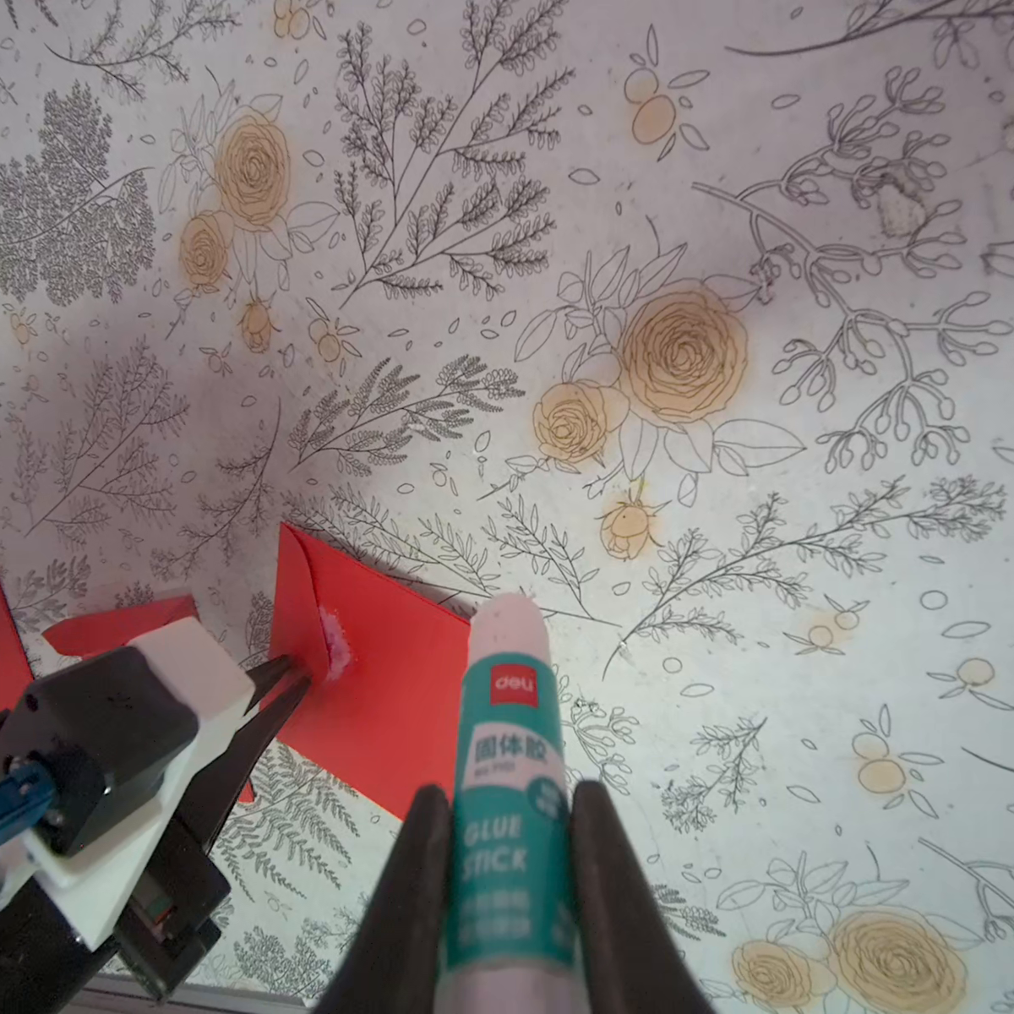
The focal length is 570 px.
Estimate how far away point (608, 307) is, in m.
0.188
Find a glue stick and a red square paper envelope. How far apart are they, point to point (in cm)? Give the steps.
Glue stick: at (508, 948), depth ≈ 6.8 cm
Red square paper envelope: at (373, 727), depth ≈ 26.3 cm
Gap in the image plane ≈ 7.9 cm
Depth gap = 26.3 - 6.8 = 19.5 cm
Distance = √(gap in the image plane² + depth gap²) = √(7.9² + 19.5²) = 21.0 cm
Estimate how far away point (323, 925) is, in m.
0.308
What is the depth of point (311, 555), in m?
0.258
